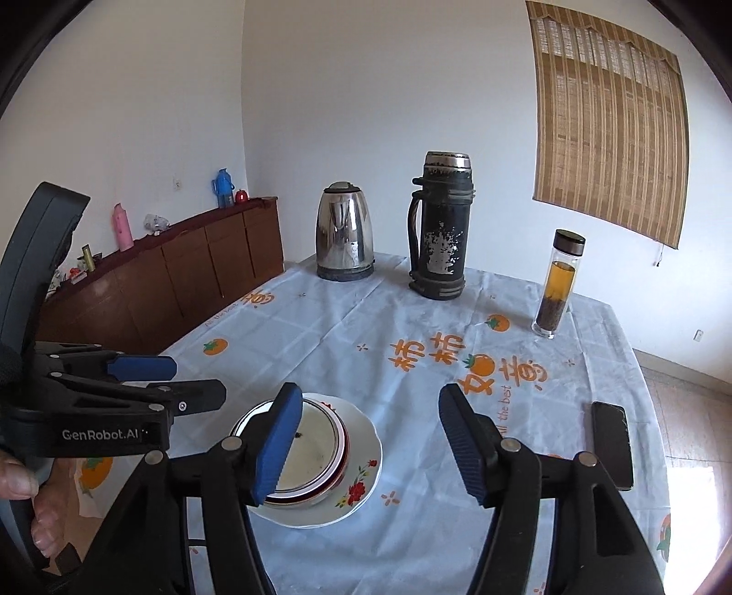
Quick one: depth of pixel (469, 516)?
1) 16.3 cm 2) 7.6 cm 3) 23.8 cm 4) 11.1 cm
3)
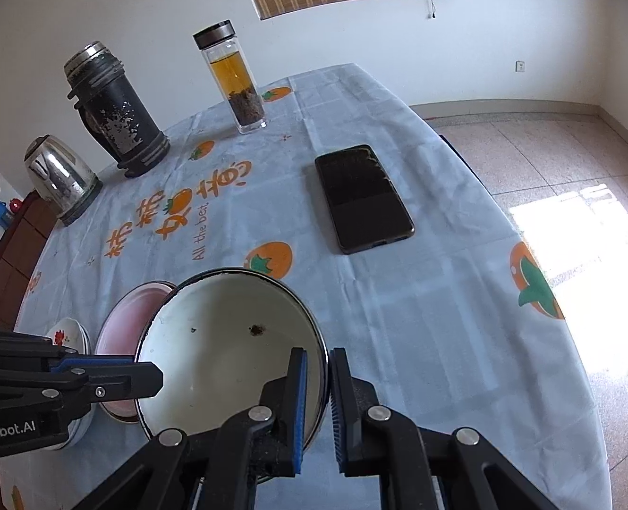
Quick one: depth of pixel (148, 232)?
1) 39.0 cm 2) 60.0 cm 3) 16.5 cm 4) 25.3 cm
1)
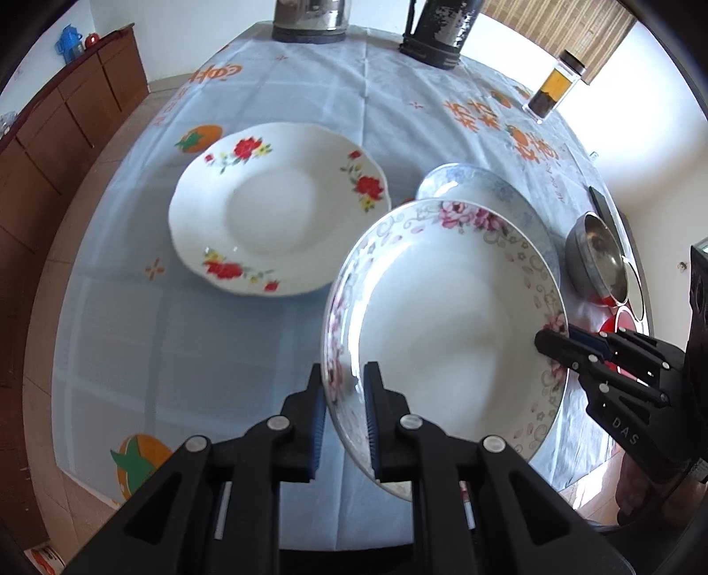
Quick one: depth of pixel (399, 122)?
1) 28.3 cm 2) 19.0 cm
1)
